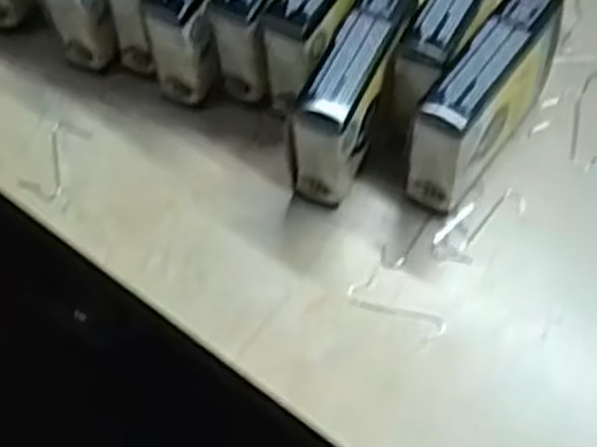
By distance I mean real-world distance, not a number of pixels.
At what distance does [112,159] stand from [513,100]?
15.8cm

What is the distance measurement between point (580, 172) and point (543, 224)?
2.9 centimetres

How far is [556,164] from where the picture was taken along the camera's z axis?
35.5 centimetres

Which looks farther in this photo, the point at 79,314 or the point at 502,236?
the point at 79,314

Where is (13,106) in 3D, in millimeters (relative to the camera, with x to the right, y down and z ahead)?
(-120, -49, 371)

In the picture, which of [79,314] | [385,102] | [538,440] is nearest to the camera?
[538,440]

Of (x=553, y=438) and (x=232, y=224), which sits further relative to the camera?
(x=232, y=224)

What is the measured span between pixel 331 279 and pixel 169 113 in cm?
9.9

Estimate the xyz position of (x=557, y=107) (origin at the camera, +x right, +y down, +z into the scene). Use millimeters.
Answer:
(105, -47, 367)

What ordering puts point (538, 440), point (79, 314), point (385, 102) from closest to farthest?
1. point (538, 440)
2. point (385, 102)
3. point (79, 314)

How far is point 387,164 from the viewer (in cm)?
34.8

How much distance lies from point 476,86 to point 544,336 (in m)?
0.09

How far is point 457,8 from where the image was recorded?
0.32 m

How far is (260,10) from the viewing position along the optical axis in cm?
32.3

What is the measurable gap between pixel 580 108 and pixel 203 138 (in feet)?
0.51

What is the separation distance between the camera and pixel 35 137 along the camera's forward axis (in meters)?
0.36

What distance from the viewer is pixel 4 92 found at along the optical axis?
375 millimetres

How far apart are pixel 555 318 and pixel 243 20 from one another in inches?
6.13

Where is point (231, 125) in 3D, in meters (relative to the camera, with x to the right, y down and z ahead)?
(-0.027, -0.040, 0.364)

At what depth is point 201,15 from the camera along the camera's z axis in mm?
331

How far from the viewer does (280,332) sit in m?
0.32

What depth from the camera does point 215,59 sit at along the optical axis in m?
0.35
